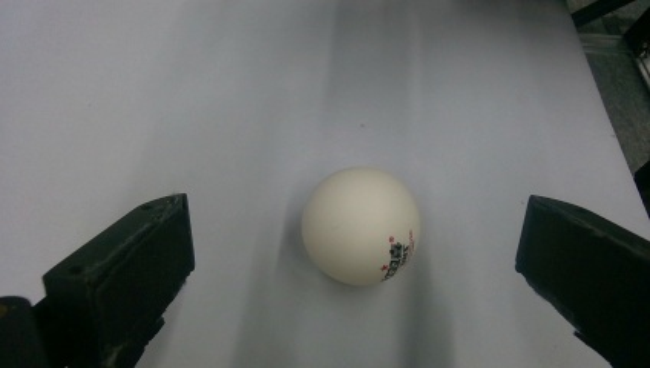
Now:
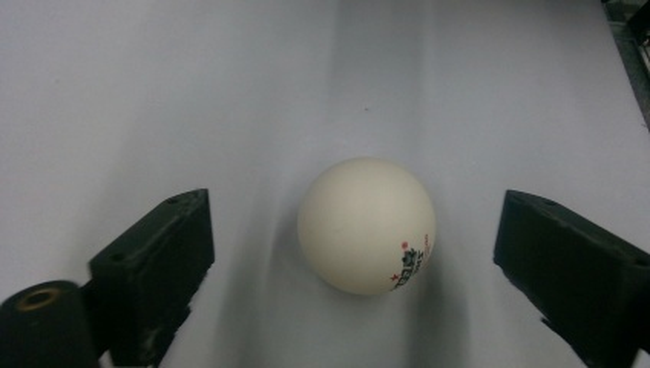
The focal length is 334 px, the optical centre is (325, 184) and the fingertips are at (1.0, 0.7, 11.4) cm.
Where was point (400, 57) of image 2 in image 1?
[392, 79]
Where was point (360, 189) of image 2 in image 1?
[353, 193]
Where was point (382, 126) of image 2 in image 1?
[376, 140]
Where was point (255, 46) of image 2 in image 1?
[260, 69]
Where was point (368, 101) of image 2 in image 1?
[363, 118]
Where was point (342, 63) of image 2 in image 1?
[339, 84]
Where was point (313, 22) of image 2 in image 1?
[312, 47]
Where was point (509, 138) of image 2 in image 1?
[493, 148]
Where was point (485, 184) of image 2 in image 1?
[470, 189]
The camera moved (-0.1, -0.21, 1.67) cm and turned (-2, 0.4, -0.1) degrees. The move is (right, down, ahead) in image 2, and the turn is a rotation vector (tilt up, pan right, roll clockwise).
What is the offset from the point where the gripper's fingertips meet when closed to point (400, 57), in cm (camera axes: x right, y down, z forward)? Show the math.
Same point in image 1: (392, 79)
Lens distortion: small
Corrected for the turn = (392, 79) rotated by (2, -0.4, 0.1) degrees = (391, 66)
Disparity in x = 391 - 400 = -9 px, too small to triangulate
Estimated depth ~ 16.0 cm
Right of the camera = (x - centre x) * depth / focal length = (400 - 325) * 16.0 / 334 = 3.6 cm
Down from the camera = (y - centre y) * depth / focal length = (57 - 184) * 16.0 / 334 = -6.1 cm
Offset = (right, down, depth) - fingertips = (3.6, -6.1, 16.0) - (1.0, 0.7, 11.4) = (2.6, -6.8, 4.6) cm
Would closing now pinch that exact spot? no
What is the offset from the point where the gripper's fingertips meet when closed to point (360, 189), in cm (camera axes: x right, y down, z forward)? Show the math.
Same point in image 1: (353, 193)
Lens distortion: small
Corrected for the turn = (353, 193) rotated by (2, -0.4, 0.1) degrees = (351, 181)
Disparity in x = 351 - 360 = -9 px, too small to triangulate
Estimated depth ~ 8.9 cm
Right of the camera = (x - centre x) * depth / focal length = (360 - 325) * 8.9 / 334 = 0.9 cm
Down from the camera = (y - centre y) * depth / focal length = (189 - 184) * 8.9 / 334 = 0.1 cm
Offset = (right, down, depth) - fingertips = (0.9, 0.1, 8.9) - (1.0, 0.7, 11.4) = (-0.1, -0.6, -2.5) cm
Would closing now pinch that exact spot? maybe
